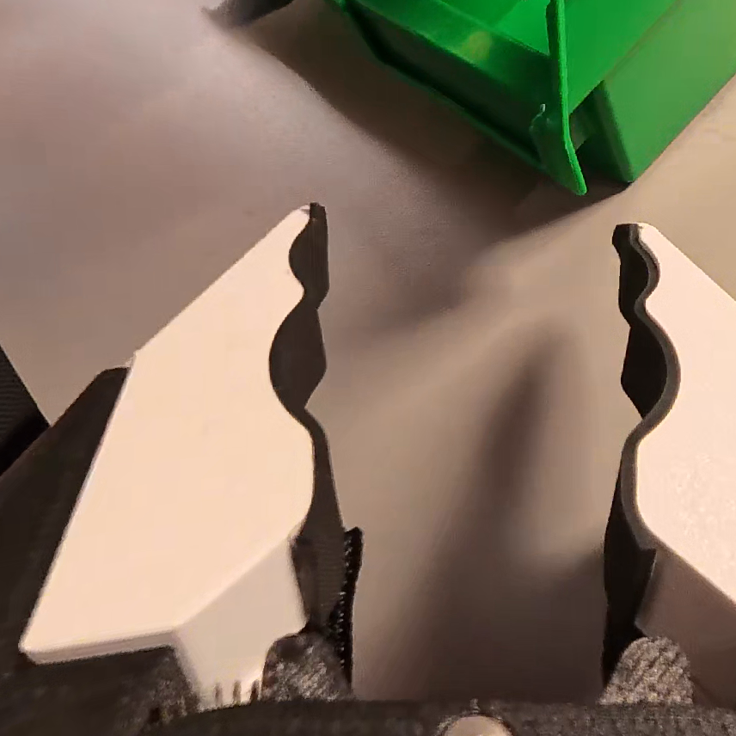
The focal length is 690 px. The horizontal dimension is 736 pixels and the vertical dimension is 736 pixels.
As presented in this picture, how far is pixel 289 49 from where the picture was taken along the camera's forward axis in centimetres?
26.6

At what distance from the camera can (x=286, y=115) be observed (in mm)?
253

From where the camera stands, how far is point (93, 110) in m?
0.315

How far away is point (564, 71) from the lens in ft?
0.398

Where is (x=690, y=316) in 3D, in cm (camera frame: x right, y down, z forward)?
(4.9, -0.8, 9.7)

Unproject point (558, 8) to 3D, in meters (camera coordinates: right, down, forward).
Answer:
(0.033, -0.061, 0.107)

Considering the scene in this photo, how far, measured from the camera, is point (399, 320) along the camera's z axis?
198 mm

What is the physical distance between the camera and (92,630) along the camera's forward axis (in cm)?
7.0

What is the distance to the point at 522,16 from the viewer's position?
0.208m

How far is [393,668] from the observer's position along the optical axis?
16.8cm

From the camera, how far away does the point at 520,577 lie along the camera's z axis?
159mm
